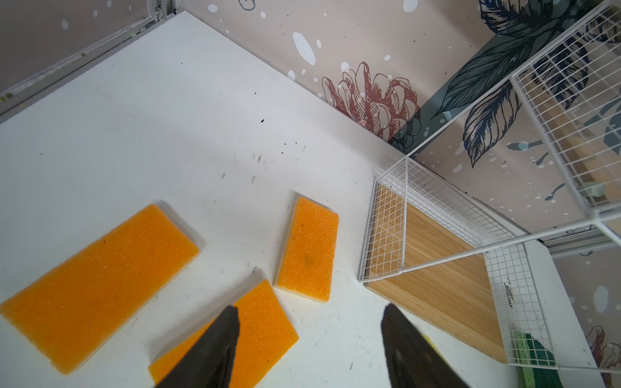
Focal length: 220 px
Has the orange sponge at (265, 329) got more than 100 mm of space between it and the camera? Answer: Yes
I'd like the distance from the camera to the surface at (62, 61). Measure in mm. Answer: Looks like 315 mm.
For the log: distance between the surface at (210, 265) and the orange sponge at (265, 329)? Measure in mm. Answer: 88 mm
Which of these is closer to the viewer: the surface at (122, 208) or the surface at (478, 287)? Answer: The surface at (122, 208) is nearer.
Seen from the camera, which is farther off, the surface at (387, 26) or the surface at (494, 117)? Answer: the surface at (494, 117)
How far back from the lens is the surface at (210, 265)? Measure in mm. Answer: 244 mm.
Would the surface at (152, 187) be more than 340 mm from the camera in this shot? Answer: No
